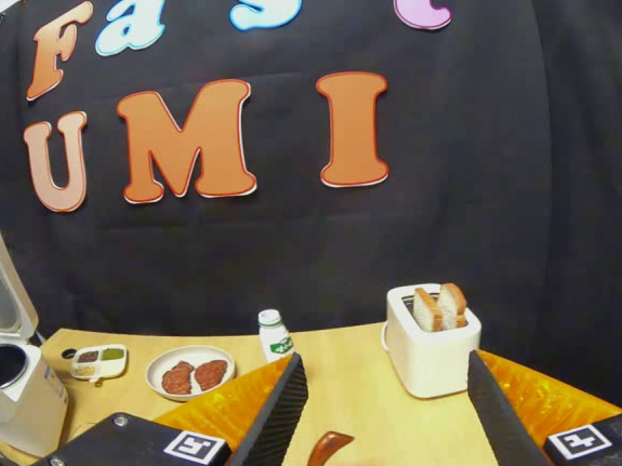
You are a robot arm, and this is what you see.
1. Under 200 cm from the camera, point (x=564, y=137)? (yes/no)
yes
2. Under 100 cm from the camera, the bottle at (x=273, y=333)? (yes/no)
yes
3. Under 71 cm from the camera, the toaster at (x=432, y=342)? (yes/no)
yes
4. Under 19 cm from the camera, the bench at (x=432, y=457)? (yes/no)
no
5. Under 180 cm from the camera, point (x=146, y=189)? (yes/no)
yes
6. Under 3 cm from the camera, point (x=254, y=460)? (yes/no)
no
